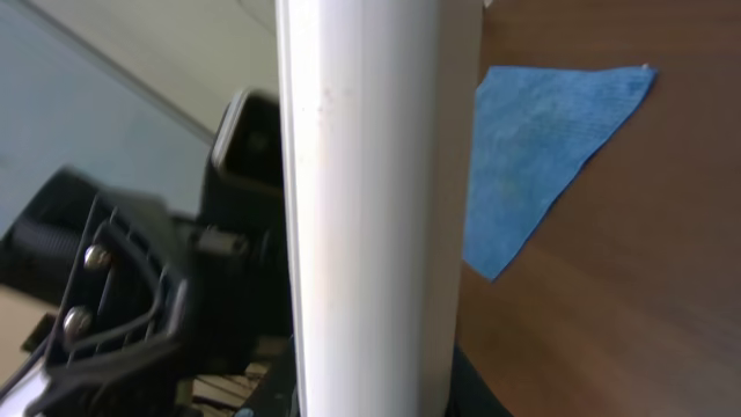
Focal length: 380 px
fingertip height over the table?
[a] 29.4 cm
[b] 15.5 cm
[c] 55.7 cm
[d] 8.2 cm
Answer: [a]
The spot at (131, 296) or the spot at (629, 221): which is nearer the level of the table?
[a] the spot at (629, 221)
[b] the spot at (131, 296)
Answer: [a]
